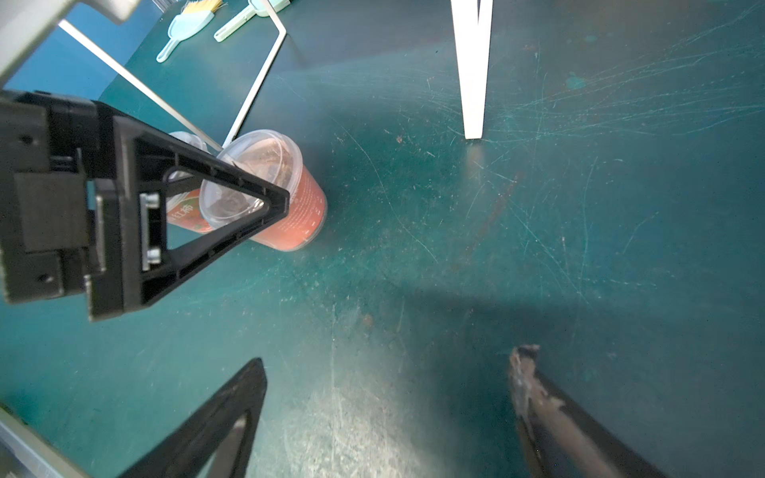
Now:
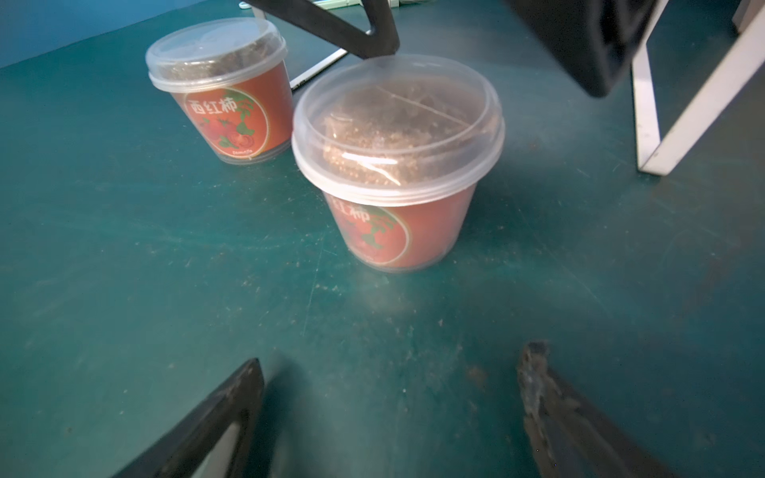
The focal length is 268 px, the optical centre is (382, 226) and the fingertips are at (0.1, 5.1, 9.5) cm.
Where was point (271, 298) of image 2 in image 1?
[260, 316]
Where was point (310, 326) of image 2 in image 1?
[283, 324]
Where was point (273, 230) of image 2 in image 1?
[249, 274]
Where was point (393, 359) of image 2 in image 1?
[326, 326]
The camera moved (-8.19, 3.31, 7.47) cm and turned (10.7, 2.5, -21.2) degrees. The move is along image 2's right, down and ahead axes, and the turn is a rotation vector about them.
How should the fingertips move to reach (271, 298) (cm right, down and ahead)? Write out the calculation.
Match in image 1: (260, 316)
Lens distortion: small, but non-square pixels can throw off triangulation
Estimated depth ≈ 12.6 cm
Right of the camera ≈ -5.2 cm
Down from the camera ≈ 3.1 cm
Offset = (right, down, depth) − fingertips = (-5.2, 3.1, 12.6) − (0.1, 5.1, 9.5) = (-5.3, -2.0, 3.1) cm
Between the fingers? no
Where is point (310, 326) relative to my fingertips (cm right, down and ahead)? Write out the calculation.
Match in image 1: (283, 324)
Lens distortion: small
Corrected for the turn = (283, 324) rotated by (-10.7, -2.5, 21.2) degrees = (220, 336)
Shift in x = 220 − 310 = -90 px
Pixels from centre = 220 − 382 = -162 px
Depth = (focal length × move right − pixels from centre × move ahead) ÷ shift = (268 × (-8.19) − (-162) × 7.47) ÷ (-90) = (-2194.92 − (-1210.14)) ÷ (-90) = -984.78 ÷ (-90) = 10.9 cm
Right of the camera ≈ -2.9 cm
Down from the camera ≈ 3.8 cm
Offset = (right, down, depth) − fingertips = (-2.9, 3.8, 10.9) − (0.1, 5.1, 9.5) = (-3.0, -1.3, 1.4) cm
Between the fingers? no
